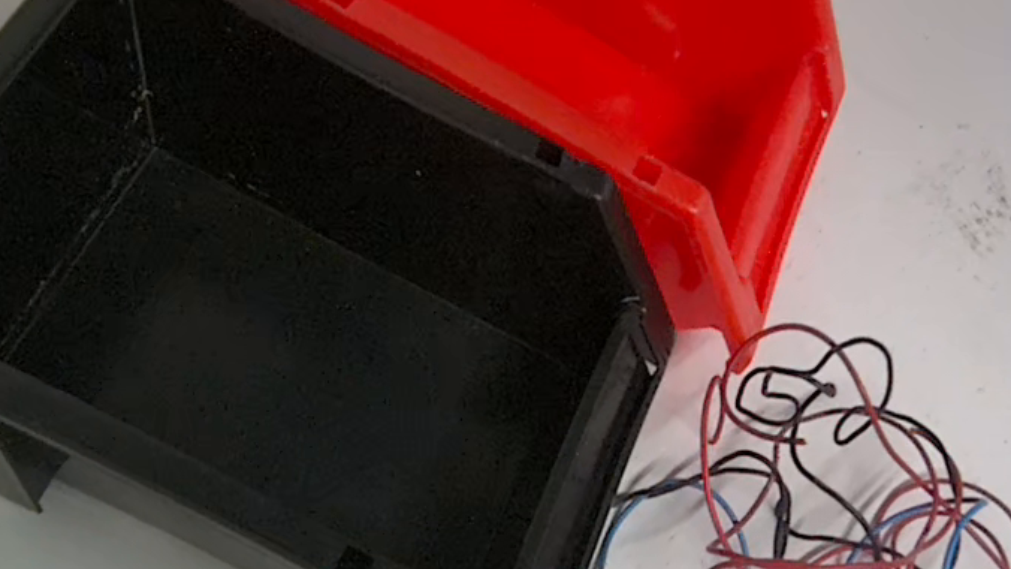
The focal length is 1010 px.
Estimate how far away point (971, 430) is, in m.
0.364
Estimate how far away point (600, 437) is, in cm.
27.3
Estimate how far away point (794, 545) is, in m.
0.328
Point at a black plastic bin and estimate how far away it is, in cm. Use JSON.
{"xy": [238, 280], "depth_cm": 30.2}
